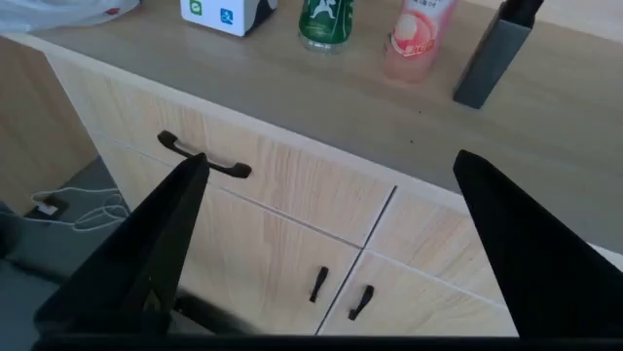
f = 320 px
I'd like the distance from the camera to the spot at <275, 60>. (Unit: m) Round it. Answer in JSON. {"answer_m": 0.41}
camera to the spot at <290, 253> distance pls
(Unit: m) Round it. Answer in JSON. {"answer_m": 0.47}
please estimate depth for the spot at <588, 67>
(Unit: m) Round it. Answer in JSON. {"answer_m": 0.49}
Camera-to-spot at <553, 28> range (m)? Round it. Answer in JSON. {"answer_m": 0.55}
What's the as-the-crow-flies distance from the spot at <104, 33> to the spot at <435, 286> (m)? Round it. Answer in JSON. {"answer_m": 0.53}
The spot at <435, 286>: more than 0.2 m from the lens or not? Answer in JSON. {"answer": true}
What is the depth value of the spot at <364, 58> (m)? Round it. Answer in JSON. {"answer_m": 0.44}
